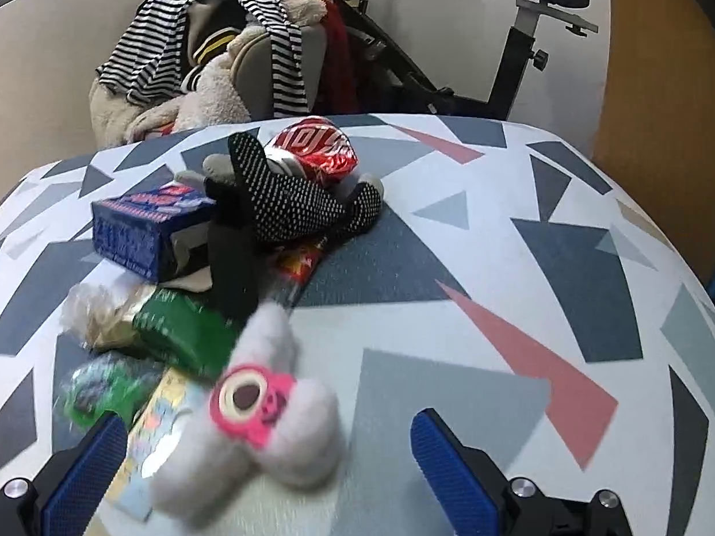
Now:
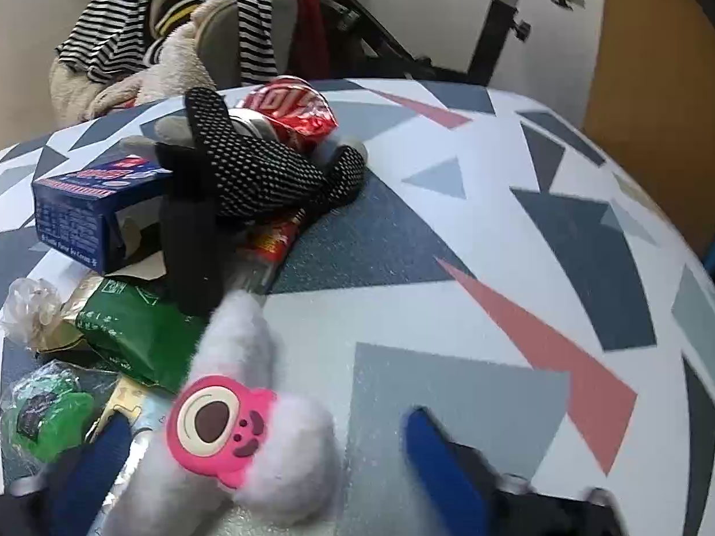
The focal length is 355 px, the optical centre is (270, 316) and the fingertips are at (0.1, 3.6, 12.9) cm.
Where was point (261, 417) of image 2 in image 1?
[283, 396]
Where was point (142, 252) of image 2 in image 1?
[191, 267]
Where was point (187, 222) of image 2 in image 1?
[230, 244]
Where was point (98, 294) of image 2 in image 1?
[153, 300]
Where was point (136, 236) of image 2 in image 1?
[185, 254]
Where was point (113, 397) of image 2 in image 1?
[161, 385]
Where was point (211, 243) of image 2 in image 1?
[249, 262]
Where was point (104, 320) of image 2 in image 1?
[158, 321]
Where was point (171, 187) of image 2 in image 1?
[217, 215]
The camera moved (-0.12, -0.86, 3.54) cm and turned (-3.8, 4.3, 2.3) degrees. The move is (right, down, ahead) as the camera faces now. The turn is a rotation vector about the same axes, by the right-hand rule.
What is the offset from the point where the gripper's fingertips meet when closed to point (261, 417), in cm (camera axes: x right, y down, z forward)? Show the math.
Match in image 1: (283, 396)
Lens distortion: small
With the camera's turn undone = (283, 396) rotated by (3.8, -4.3, -2.3) degrees = (259, 372)
Parallax in y = 372 - 417 = -45 px
Pixels from centre = 372 - 316 = 56 px
Depth = (focal length * move down - pixels from centre * move ahead) / parallax = (355 * (-0.86) - 56 * 3.54) / (-45) = (-305.3 - 198.24) / (-45) = -503.54 / (-45) = 11.2 cm
Right of the camera = (x - centre x) * depth / focal length = (261 - 270) * 11.2 / 355 = -0.3 cm
Down from the camera = (y - centre y) * depth / focal length = (417 - 316) * 11.2 / 355 = 3.2 cm
Offset = (right, down, depth) - fingertips = (-0.3, 3.2, 11.2) - (0.1, 3.6, 12.9) = (-0.4, -0.4, -1.7) cm
Between the fingers? yes
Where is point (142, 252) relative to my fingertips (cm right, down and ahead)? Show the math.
Match in image 1: (191, 267)
Lens distortion: too large to triangulate
Depth by eye: about 16.4 cm
Right of the camera: about -6.3 cm
Down from the camera: about -3.1 cm
Offset = (right, down, depth) - fingertips = (-6.3, -3.1, 16.4) - (0.1, 3.6, 12.9) = (-6.4, -6.7, 3.5) cm
Between the fingers? no
